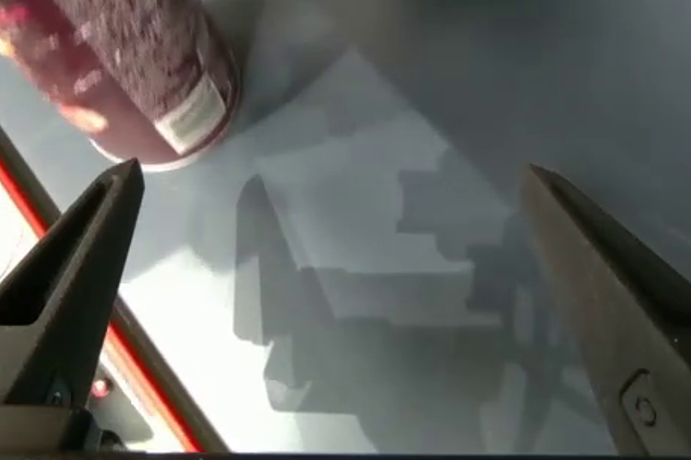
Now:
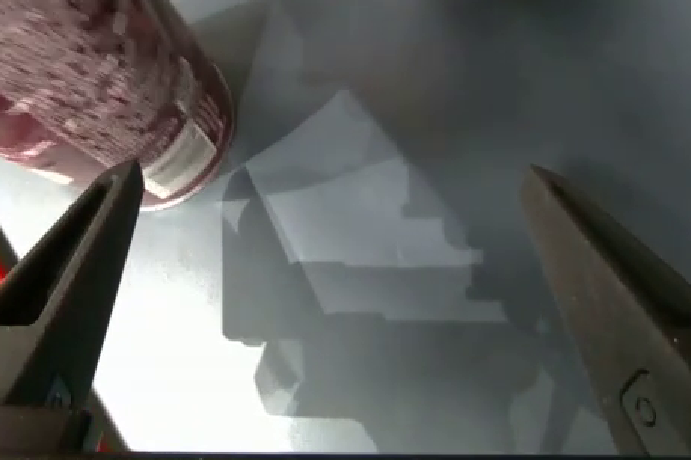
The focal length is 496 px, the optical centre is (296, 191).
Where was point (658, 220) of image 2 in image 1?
[594, 98]
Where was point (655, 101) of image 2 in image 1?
out of view
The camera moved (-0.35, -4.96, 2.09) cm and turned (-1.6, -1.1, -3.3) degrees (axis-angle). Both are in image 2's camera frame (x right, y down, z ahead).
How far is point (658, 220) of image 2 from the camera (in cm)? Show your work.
Same point in image 1: (594, 98)
Lens distortion: small
Corrected for the turn = (594, 98) rotated by (1.6, 1.1, 3.3) degrees = (614, 100)
Shift in y = 100 - 220 = -120 px
Pixels from centre = 100 - 191 = -91 px
Depth = (focal length × move down - pixels from centre × move ahead) / shift = (496 × (-4.96) - (-91) × 2.09) / (-120) = (-2460.16 - (-190.19)) / (-120) = -2269.97 / (-120) = 18.9 cm
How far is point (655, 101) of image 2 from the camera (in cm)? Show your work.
Same point in image 1: out of view, so can't triangulate
Estimated depth ≈ 19.7 cm
